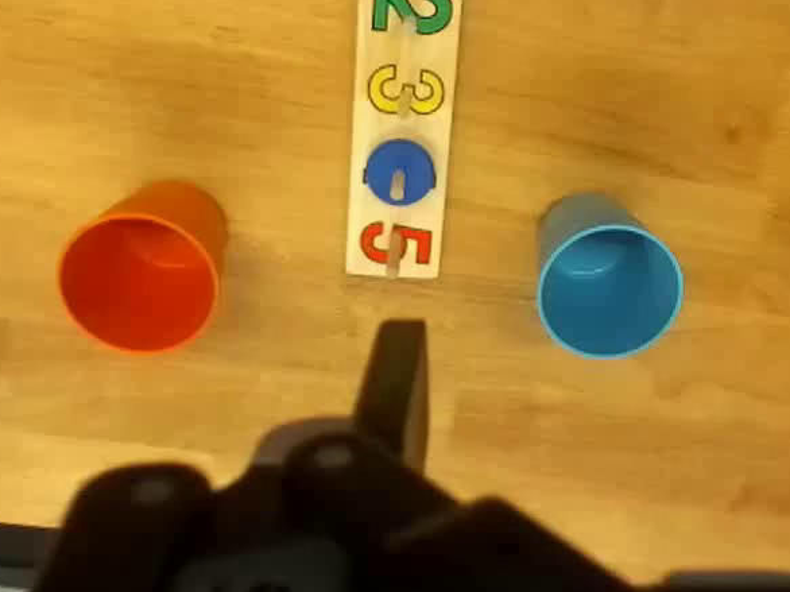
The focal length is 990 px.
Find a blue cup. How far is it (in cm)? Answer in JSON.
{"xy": [605, 263], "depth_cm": 60.1}
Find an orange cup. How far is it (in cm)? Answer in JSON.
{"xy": [138, 266], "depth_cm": 56.0}
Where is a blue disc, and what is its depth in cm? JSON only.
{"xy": [395, 158], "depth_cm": 55.8}
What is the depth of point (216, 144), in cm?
55.4
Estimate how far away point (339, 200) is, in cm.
57.2
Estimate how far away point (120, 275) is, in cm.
54.4
